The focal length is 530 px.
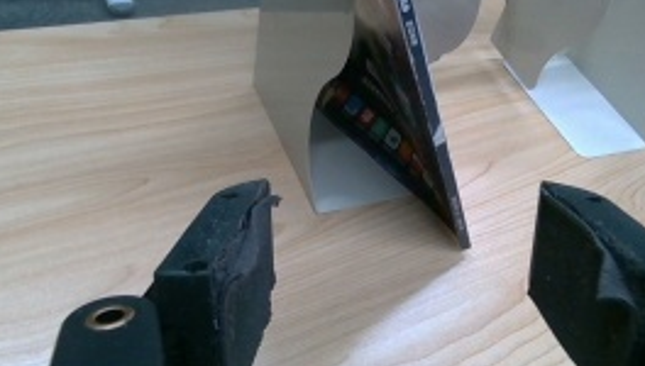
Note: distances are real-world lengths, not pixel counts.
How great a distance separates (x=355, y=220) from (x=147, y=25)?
9.80 inches

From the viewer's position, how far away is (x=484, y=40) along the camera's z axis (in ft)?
1.762

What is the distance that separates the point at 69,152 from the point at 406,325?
24.0 centimetres

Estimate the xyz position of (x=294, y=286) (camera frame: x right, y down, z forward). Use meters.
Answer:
(-0.016, 0.061, 0.314)

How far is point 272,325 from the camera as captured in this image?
0.296 m

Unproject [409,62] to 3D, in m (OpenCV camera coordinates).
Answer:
(0.036, -0.050, 0.221)

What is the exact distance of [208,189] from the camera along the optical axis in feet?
1.152

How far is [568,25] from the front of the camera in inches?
16.18

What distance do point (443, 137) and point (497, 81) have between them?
0.887ft

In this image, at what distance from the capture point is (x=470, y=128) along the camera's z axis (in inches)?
17.33

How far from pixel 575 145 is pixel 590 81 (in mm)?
110

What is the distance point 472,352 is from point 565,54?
0.374 meters

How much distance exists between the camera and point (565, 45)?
1.362 ft

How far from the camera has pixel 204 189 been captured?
0.351 metres

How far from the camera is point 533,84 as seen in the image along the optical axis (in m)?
0.458

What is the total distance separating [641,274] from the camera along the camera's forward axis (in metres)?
0.068

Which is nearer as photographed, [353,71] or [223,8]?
[353,71]

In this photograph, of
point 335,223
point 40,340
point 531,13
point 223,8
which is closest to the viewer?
point 40,340

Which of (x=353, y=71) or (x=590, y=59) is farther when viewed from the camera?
(x=590, y=59)

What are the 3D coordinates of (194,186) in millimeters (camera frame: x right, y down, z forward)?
(-83, 3, 350)

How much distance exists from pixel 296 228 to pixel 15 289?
0.158 m

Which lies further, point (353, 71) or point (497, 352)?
point (353, 71)

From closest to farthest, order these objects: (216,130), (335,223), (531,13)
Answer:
1. (335,223)
2. (216,130)
3. (531,13)
